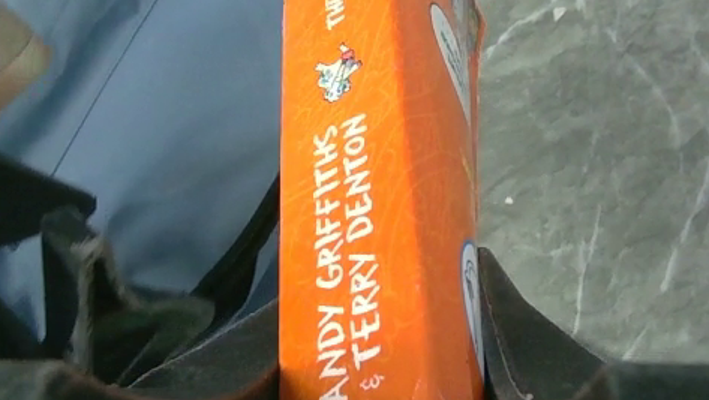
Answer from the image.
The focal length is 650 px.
Operator: What distance is the orange book located at 376,117 from the camera at?
Robot: 9.2 cm
Operator: Tell me how far into the scene the point at 320,273 sits, measured from the camera.
Robot: 8.4 cm
Operator: I need to know: is the point at 520,370 over 20 cm from the camera? Write 1 for yes and 0 for no.
Robot: 0
Operator: Could you estimate how far the point at 230,369 is from the camera?
Robot: 7.9 cm
Operator: what is distance of the point at 499,198 to the camera
Robot: 37.7 cm
Operator: Compared with the point at 212,93, is the point at 363,86 closer to the camera? Write 1 for yes and 0 for no.
Robot: 1
Operator: Estimate how far the point at 332,144 lies from the orange book located at 376,117 in the physical scene.
Robot: 0.7 cm
